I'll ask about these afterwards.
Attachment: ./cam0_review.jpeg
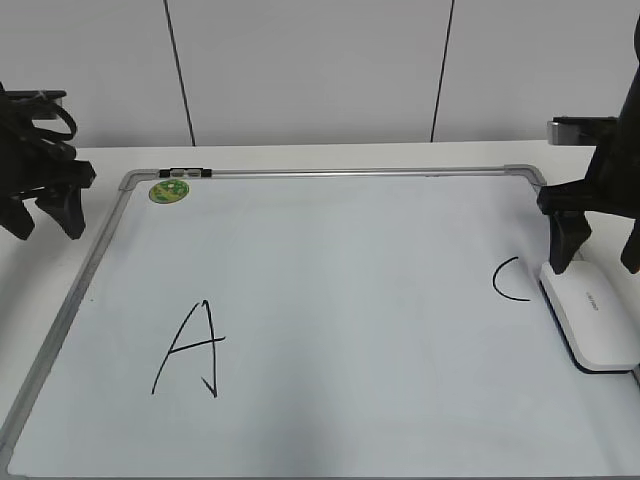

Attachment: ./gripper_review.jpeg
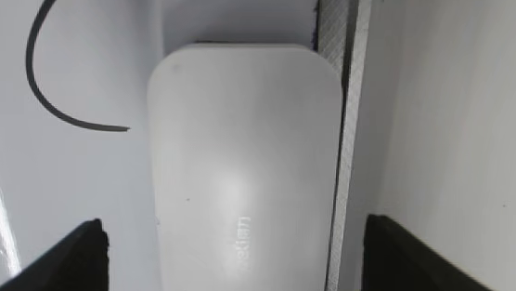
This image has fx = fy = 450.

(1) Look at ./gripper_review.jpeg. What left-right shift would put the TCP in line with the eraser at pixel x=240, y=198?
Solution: Right: 0.3 cm
